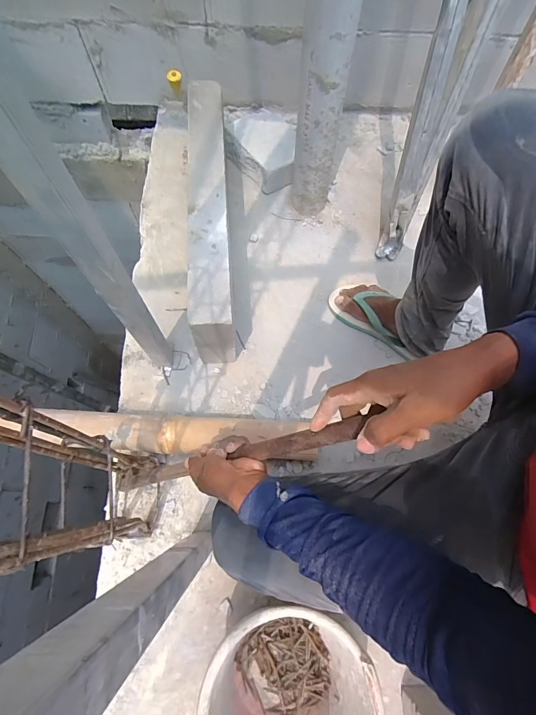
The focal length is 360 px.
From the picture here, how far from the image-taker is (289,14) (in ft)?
2.630

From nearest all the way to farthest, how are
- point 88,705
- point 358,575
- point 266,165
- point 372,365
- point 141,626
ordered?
point 88,705 → point 141,626 → point 358,575 → point 372,365 → point 266,165

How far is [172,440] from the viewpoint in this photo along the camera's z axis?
66.8 cm

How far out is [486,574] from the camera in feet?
1.367

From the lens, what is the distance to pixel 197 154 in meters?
0.730

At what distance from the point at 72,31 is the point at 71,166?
361 mm

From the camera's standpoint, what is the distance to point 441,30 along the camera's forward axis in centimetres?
55.6

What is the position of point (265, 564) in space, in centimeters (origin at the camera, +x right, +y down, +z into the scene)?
(-0.3, 24.7, 43.6)

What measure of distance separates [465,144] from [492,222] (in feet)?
0.285

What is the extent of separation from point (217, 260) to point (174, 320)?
0.224m

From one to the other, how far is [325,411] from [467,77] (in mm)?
654

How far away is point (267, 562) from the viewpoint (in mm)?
435

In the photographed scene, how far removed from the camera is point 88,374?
217.9 cm

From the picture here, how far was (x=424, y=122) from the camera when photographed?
0.649 meters

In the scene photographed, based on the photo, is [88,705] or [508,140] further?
[508,140]

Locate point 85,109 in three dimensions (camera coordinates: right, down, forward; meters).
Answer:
(-0.516, -0.703, 1.034)

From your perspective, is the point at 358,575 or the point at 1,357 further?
the point at 1,357

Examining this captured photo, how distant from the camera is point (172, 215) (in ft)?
3.012

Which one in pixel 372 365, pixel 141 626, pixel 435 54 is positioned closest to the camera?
pixel 141 626

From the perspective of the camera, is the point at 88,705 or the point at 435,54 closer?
the point at 88,705

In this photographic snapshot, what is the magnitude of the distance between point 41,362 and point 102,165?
1.049 metres

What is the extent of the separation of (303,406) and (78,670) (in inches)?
24.33

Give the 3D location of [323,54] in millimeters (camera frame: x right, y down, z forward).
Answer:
(89, -487, 586)
